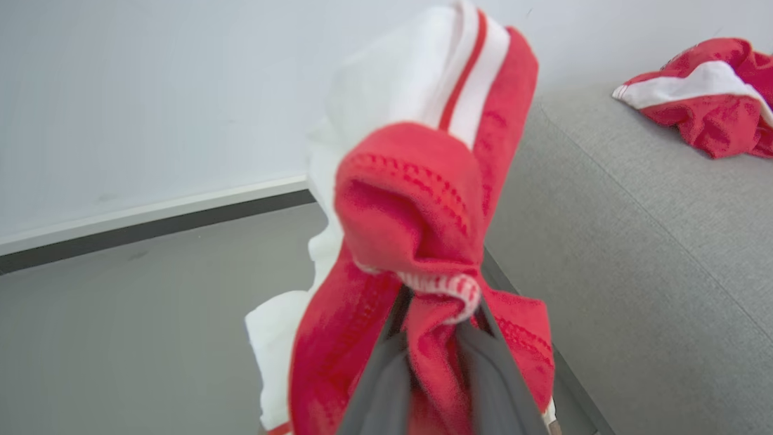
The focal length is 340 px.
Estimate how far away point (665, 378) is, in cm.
35.9
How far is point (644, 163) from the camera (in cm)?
38.8
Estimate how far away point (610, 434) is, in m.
0.474
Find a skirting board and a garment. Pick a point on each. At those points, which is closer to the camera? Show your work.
Skirting board: pixel (76, 228), depth ≈ 49.5 cm
Garment: pixel (729, 91), depth ≈ 35.5 cm
Depths: 35.5 < 49.5
Closer to the camera: garment
